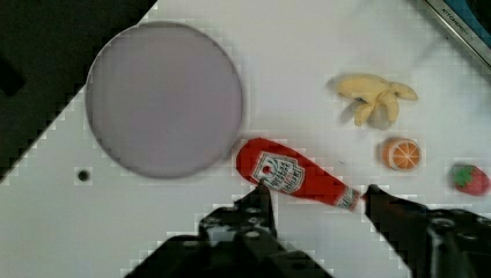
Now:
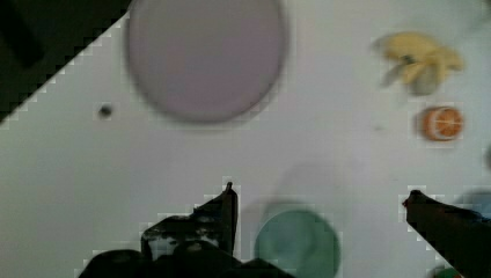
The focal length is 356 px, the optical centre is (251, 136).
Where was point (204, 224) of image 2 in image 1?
on the gripper
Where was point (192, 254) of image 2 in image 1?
on the gripper
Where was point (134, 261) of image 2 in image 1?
on the gripper
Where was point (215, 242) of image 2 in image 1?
on the gripper
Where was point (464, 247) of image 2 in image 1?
on the gripper
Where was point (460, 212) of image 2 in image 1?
on the gripper
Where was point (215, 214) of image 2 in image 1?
on the gripper
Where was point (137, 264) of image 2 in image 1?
on the gripper
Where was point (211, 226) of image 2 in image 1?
on the gripper
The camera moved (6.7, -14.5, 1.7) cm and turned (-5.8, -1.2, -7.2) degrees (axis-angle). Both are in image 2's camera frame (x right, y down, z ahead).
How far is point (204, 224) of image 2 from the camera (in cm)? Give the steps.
Same point in image 1: it moves with the camera, so can't triangulate
Estimated depth ≈ 11.8 cm
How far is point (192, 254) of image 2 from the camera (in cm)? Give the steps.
Same point in image 1: it moves with the camera, so can't triangulate
Estimated depth ≈ 9.8 cm
